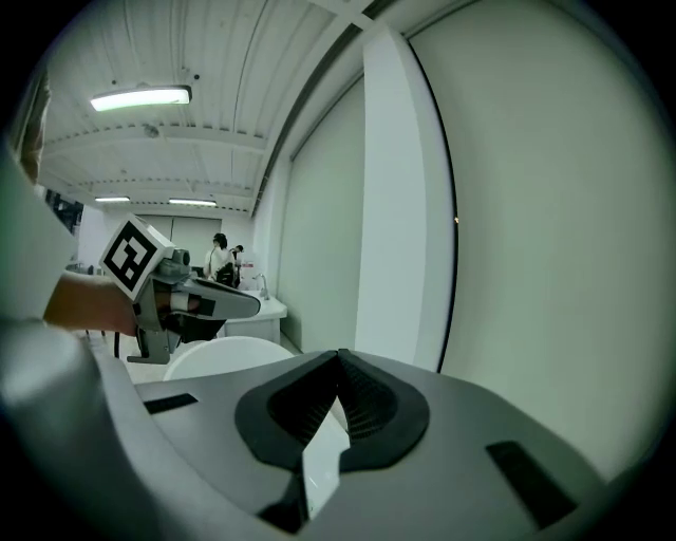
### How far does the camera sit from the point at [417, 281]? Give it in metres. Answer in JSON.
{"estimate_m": 0.3}

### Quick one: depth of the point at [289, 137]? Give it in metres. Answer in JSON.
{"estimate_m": 1.4}

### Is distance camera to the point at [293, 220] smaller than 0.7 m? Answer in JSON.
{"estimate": false}

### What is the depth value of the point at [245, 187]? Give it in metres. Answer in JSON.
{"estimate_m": 3.1}

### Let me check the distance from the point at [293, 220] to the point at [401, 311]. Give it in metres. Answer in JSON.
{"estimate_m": 1.4}

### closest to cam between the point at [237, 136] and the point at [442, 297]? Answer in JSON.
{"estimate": "point at [442, 297]"}

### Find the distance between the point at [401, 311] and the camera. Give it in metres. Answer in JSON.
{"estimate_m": 0.3}

